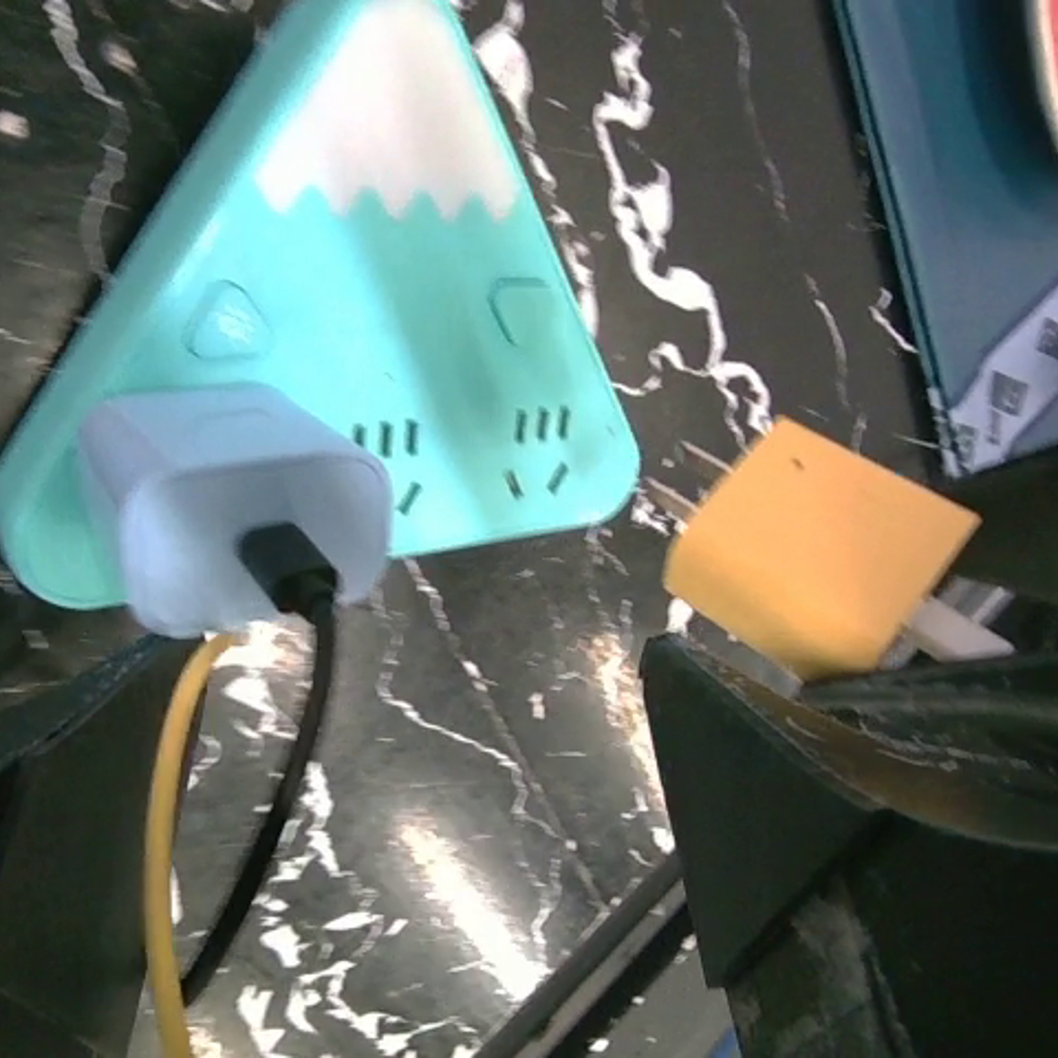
If the aim is to nudge the plug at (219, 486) so it ends up nearer the yellow block at (812, 552), should the gripper contact the plug on its right or left side from the camera's perspective?
Options: left | right
Answer: left
Spin the picture half a turn in its own plane. Which side of the plug is the yellow block at (812, 552) on then, right or left?
Options: right | left
Answer: left
